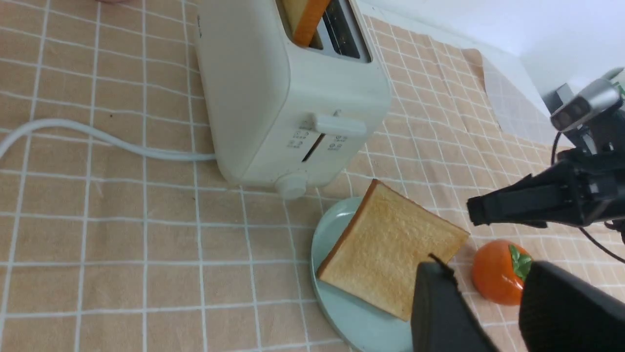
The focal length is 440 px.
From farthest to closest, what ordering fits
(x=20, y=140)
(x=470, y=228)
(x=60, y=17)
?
(x=470, y=228)
(x=60, y=17)
(x=20, y=140)

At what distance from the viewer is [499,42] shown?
1.000 metres

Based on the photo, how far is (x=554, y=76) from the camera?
112.9 cm

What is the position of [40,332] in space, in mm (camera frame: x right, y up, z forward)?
(-192, -105, 309)

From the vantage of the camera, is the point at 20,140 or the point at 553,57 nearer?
the point at 20,140

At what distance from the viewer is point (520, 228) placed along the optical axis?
689 mm

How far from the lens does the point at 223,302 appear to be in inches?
15.55

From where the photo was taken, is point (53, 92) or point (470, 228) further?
point (470, 228)

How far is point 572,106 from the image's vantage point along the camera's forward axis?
0.390 meters

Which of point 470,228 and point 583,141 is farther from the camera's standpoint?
point 470,228

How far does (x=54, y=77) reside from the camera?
0.410 metres

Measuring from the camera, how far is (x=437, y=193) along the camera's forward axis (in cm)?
66.7

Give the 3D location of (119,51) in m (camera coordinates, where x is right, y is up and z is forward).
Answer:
(-0.206, 0.137, 0.468)

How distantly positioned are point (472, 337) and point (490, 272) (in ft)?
1.568

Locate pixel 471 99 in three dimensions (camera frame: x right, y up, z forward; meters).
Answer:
(0.320, 0.168, 0.910)

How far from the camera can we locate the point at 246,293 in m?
0.413

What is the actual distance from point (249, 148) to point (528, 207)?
0.246m

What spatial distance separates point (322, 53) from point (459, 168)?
17.50 inches

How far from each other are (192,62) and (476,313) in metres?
0.453

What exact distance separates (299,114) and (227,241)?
150 millimetres

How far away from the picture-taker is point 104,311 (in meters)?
0.338

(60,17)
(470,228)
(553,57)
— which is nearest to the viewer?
(60,17)

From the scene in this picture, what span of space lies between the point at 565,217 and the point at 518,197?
3.8 cm
